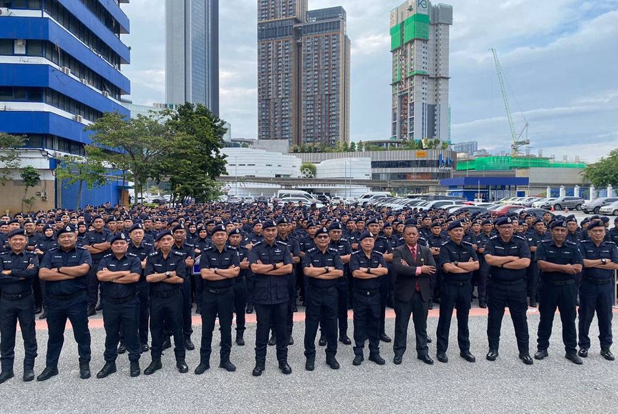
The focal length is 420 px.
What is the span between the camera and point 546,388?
4.94 m

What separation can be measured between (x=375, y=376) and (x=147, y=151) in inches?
935

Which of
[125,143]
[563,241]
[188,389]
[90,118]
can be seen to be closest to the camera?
[188,389]

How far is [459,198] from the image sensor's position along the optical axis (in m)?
37.5

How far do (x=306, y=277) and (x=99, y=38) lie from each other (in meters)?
39.7

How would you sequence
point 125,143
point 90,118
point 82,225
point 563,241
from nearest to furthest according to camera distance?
point 563,241 < point 82,225 < point 125,143 < point 90,118

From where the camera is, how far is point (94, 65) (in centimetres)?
3612

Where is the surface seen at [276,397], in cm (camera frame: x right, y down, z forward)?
(-37, 218, 476)

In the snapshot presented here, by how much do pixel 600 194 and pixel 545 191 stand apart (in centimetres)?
1797

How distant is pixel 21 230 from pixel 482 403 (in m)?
6.18

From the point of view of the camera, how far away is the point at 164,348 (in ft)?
20.3

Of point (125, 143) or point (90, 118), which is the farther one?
point (90, 118)

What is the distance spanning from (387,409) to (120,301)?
3.52m

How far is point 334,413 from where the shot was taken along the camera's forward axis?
4.43 meters

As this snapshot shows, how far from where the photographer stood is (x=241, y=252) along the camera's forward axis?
22.5 ft

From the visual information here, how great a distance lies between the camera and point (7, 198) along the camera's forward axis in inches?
1105

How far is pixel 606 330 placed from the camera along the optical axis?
581 cm

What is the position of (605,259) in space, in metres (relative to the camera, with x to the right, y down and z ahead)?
(4.11, 0.73, 5.77)

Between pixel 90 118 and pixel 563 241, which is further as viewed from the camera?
pixel 90 118

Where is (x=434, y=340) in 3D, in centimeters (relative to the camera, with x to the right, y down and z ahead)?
(198, 210, 656)

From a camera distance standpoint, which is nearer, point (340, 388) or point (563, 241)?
point (340, 388)

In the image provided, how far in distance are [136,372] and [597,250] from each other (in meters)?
6.49

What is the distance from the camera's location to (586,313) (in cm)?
591
